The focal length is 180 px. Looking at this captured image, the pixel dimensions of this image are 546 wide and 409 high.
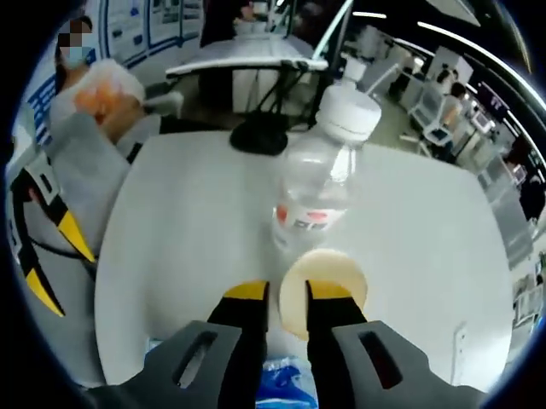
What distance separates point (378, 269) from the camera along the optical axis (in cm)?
20.4

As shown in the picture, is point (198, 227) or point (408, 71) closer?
point (198, 227)

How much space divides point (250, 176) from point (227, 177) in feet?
0.111

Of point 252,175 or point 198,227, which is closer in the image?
point 198,227

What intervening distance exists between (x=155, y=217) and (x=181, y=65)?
24.0 cm

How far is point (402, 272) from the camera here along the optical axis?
20.4 cm

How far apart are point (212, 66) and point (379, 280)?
0.385 meters

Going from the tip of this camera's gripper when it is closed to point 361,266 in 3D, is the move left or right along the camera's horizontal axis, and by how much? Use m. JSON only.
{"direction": "right", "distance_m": 0.090}

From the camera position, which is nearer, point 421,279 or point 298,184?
point 298,184

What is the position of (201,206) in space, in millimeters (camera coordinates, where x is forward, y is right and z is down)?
(222, -105, 9)

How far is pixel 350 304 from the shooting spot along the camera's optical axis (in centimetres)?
7.3

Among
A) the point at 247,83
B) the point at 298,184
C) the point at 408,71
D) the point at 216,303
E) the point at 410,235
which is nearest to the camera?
the point at 298,184

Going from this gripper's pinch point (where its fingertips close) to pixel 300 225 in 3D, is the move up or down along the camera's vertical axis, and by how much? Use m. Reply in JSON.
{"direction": "up", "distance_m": 0.036}

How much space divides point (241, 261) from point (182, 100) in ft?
2.818

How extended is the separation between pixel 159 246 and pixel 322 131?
21.7 cm

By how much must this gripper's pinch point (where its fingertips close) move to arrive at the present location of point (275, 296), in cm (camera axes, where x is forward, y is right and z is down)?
(4.7, -1.7, 4.8)

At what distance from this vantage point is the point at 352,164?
98mm

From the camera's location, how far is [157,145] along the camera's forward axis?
0.276m

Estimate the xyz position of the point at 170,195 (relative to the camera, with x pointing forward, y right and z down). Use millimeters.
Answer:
(223, -158, -6)

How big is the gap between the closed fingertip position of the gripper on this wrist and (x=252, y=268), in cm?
7.7

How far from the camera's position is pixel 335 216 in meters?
0.125

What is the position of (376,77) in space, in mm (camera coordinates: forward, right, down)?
(869, 627, -811)

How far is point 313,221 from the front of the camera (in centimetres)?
12.7

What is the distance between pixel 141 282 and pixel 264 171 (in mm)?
232

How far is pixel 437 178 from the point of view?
0.354 m

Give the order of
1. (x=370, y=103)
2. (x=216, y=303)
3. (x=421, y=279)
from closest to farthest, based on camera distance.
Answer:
(x=370, y=103)
(x=216, y=303)
(x=421, y=279)

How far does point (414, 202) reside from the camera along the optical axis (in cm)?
28.4
